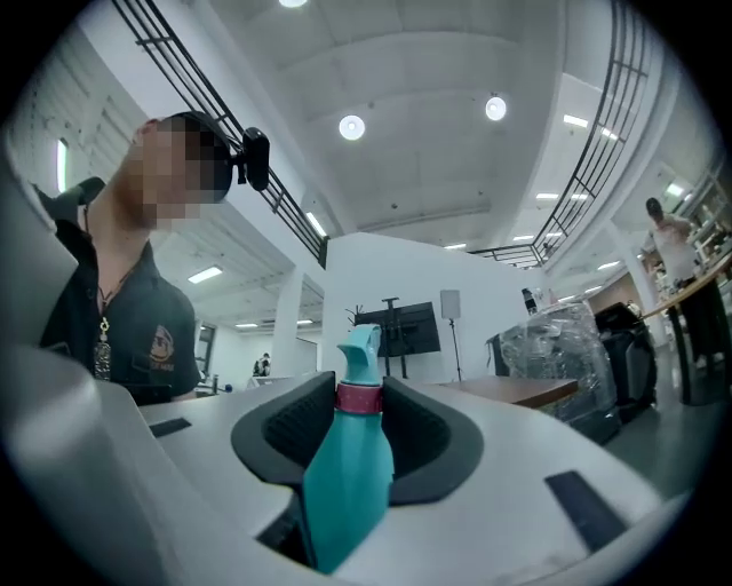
Which is nearer to us in this shot, the pink collar near (359, 397) or the surface at (475, 161)?
A. the pink collar near (359, 397)
B. the surface at (475, 161)

A. the pink collar near (359, 397)

Tell me the distance from the viewpoint to the surface at (517, 297).
A. 2.0 m
B. 1.2 m

A. 2.0 m

The surface at (402, 269) and the surface at (440, 216): which one is nearer to the camera?
A. the surface at (402, 269)
B. the surface at (440, 216)

A. the surface at (402, 269)

From the camera, how far is the surface at (367, 254)?
A. 2.9 m
B. 1.6 m

A. 2.9 m

